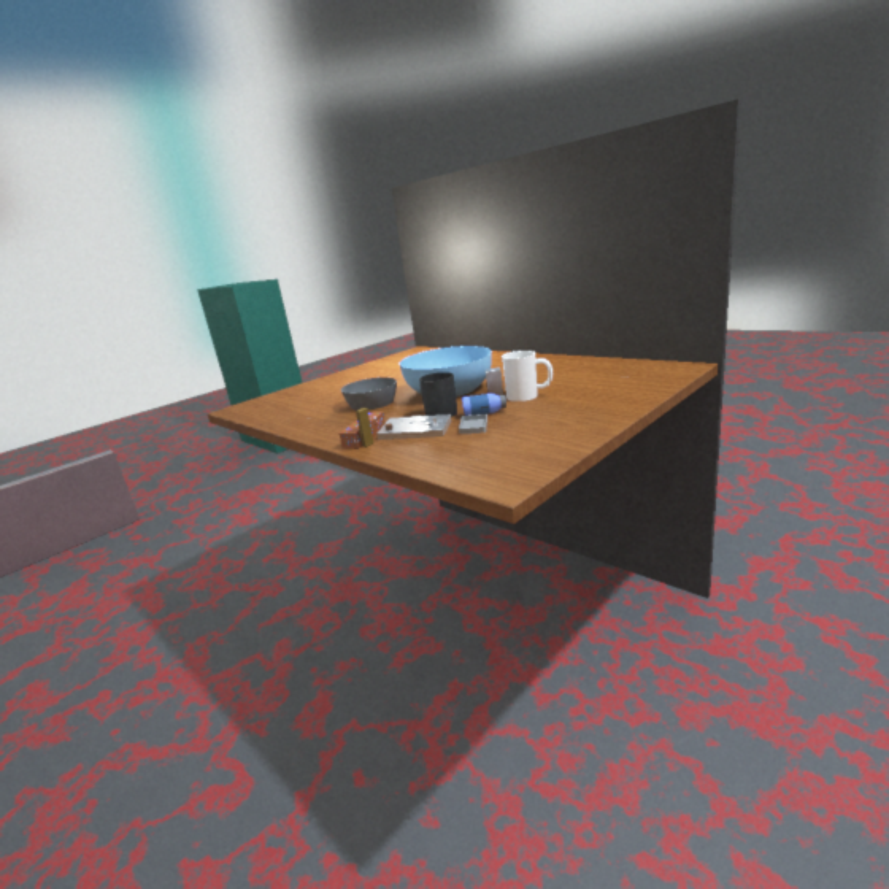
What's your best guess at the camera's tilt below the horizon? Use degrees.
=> 21
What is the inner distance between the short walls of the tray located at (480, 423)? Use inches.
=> 3
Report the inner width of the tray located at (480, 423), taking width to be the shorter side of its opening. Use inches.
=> 2
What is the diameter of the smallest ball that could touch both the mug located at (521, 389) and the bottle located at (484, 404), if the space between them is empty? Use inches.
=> 2
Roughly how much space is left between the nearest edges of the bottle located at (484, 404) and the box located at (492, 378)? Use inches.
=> 4
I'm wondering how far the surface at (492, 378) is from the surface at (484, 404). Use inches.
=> 6
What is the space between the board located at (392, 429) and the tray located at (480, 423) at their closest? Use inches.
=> 1
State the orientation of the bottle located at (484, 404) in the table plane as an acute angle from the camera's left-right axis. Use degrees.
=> 3
